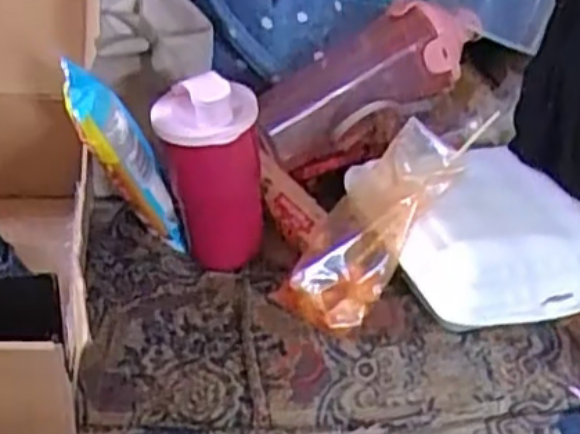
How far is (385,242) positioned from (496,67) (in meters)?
0.25

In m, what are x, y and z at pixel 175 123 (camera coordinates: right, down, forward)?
(-0.082, -0.066, 0.607)

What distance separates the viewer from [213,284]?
2.191 feet

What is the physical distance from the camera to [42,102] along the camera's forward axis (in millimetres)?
643

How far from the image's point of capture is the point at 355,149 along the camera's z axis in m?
0.76

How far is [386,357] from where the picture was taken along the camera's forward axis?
61.1cm

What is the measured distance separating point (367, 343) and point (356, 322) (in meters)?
0.02

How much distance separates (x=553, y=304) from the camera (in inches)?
24.78

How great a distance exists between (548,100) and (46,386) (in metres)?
0.49

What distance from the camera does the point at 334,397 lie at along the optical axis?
0.57 meters

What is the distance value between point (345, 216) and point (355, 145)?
0.399 ft

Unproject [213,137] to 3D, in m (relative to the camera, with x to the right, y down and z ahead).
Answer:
(-0.054, -0.055, 0.599)

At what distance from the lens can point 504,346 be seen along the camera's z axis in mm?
643

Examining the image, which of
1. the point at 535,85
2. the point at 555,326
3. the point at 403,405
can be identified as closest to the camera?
the point at 403,405

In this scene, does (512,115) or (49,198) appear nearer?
(49,198)

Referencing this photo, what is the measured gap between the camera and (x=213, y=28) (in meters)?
0.78

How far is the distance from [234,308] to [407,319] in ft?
0.43

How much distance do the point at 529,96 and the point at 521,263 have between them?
0.656ft

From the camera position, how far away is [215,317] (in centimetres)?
63.5

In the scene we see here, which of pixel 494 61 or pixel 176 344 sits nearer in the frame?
pixel 176 344

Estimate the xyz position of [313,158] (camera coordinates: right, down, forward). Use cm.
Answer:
(2.0, -5.1, 75.7)

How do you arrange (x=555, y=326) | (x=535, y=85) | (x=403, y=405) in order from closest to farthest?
(x=403, y=405) < (x=555, y=326) < (x=535, y=85)

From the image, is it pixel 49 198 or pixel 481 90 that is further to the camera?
pixel 481 90
